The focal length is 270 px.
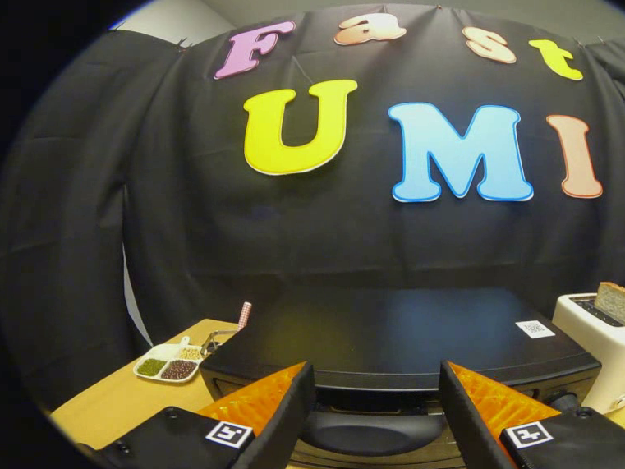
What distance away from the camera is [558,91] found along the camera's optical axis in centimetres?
41.1

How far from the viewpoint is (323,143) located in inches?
23.77

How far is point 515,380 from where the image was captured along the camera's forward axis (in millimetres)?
106

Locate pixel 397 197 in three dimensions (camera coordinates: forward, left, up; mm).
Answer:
(570, -186, 98)

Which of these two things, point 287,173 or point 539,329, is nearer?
point 539,329

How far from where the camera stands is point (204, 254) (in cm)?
71.0

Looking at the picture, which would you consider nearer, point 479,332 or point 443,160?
point 479,332

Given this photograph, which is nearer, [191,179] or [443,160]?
[443,160]

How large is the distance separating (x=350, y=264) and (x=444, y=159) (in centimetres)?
35.9

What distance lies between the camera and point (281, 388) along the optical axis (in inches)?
4.25

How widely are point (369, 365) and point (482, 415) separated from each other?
0.111 meters

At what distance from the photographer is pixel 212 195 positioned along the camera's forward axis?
691 mm

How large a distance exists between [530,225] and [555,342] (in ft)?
1.645

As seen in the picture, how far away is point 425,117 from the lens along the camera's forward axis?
540 mm

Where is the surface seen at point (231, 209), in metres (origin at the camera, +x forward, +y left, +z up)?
(0.677, 0.219, 0.079)

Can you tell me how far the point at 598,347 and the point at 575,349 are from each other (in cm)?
14.8

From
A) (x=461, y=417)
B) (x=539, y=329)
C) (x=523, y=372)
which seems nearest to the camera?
(x=461, y=417)

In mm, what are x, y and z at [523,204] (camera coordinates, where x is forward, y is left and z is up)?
(487, -497, 98)

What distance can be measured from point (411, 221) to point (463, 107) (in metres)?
0.375

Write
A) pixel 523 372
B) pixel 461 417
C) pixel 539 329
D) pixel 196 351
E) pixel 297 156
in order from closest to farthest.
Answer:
pixel 461 417
pixel 523 372
pixel 539 329
pixel 196 351
pixel 297 156

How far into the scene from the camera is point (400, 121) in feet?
1.829

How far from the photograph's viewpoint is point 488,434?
48mm

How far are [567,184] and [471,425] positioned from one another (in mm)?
754
